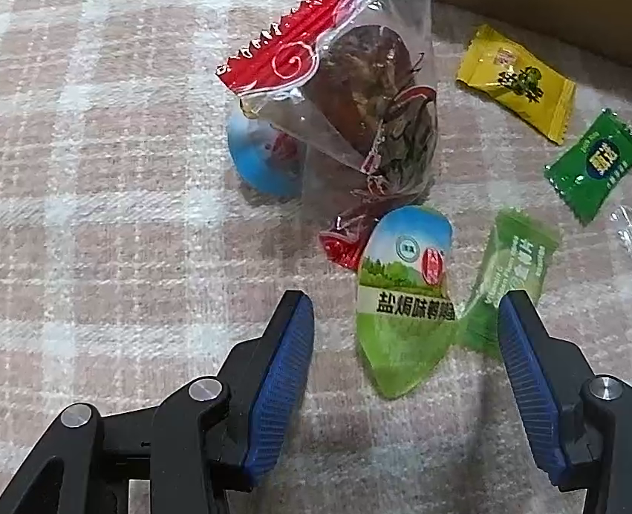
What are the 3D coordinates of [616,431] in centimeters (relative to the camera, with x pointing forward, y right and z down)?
(6.2, 4.8, 3.2)

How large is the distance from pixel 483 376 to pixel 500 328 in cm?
2.2

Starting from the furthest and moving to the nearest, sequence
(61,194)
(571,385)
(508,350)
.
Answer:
(61,194), (508,350), (571,385)

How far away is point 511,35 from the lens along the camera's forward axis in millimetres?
153

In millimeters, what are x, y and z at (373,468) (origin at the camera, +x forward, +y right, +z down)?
(123, 14, 62)

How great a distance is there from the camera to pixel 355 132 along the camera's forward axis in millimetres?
97

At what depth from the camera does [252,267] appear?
132 millimetres

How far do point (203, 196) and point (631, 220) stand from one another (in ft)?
0.508

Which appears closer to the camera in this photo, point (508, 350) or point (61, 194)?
point (508, 350)

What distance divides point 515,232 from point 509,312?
0.140 feet

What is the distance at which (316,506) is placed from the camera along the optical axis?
0.119 m

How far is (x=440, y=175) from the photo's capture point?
142mm

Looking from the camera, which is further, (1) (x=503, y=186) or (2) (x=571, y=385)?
(1) (x=503, y=186)

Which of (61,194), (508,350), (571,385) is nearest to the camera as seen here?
(571,385)

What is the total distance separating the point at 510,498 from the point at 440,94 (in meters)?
0.140

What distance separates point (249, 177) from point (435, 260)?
55 mm

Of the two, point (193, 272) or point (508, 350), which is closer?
point (508, 350)

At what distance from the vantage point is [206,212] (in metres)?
0.133

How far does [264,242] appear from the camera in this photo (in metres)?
0.134

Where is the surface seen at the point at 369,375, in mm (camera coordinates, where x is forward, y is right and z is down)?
(128, 14, 34)

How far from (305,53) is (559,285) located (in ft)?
0.374

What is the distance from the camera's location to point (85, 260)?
0.128 metres

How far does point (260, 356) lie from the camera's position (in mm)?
97
